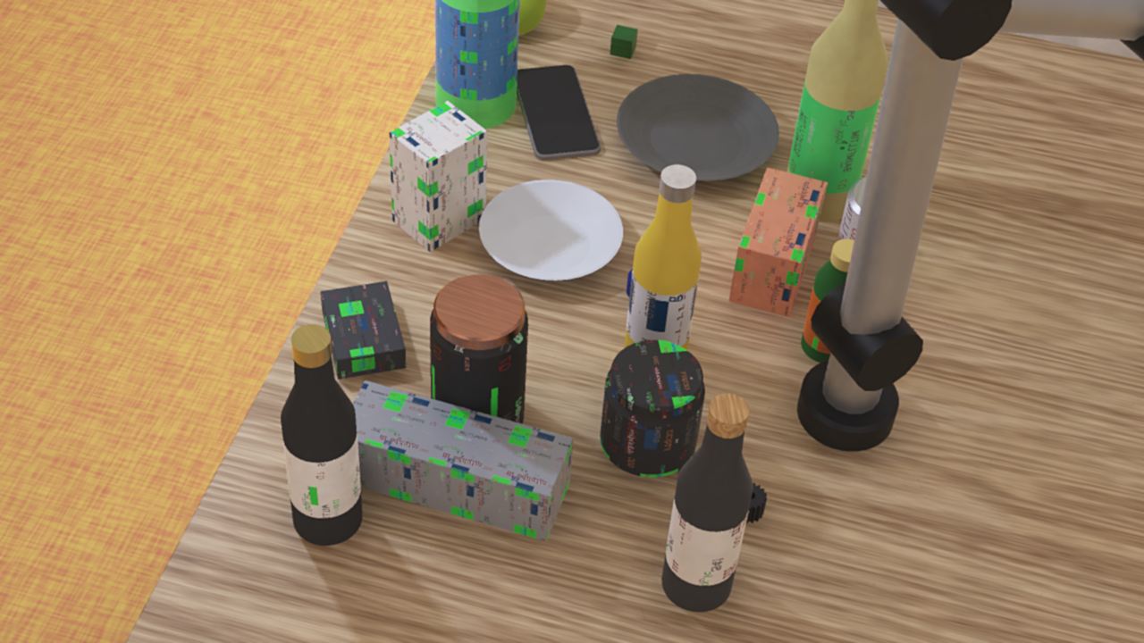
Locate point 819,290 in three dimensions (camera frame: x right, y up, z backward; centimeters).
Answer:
(22.8, 2.8, -154.0)

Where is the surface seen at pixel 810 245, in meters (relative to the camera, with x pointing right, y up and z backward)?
(0.235, 0.075, -1.647)

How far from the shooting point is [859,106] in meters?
1.62

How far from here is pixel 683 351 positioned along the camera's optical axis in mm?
1465

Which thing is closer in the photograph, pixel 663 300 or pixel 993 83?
pixel 663 300

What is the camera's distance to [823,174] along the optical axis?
1.68 metres

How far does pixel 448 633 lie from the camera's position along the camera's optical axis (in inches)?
53.96

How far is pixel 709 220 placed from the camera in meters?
1.72

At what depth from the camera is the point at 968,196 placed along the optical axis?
1767 mm

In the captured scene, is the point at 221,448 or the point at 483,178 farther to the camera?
the point at 221,448

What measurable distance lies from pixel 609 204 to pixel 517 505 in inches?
15.89

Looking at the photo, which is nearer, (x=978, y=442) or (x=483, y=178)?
(x=978, y=442)

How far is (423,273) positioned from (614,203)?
0.22 metres

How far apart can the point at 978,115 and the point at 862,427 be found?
52.3 cm

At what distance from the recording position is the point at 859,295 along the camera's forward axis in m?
1.40

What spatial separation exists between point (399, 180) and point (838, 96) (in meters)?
0.44

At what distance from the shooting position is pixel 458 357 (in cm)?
140.6
